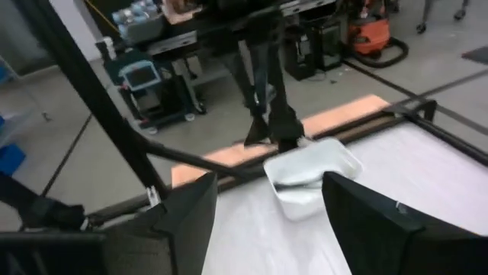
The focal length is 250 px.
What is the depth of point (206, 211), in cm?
8.6
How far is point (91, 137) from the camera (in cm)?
305.8
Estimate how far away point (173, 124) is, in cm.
276.5
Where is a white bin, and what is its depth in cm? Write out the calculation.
Location: (299, 166)
Opposite edges: (274, 193), (355, 158)
Apparent span = √((355 - 274)² + (193 - 158)²) = 88 px
Physical span ≈ 20.8 cm
Depth = focal length × physical span / apparent span = 250 × 20.8 / 88 = 59.1 cm
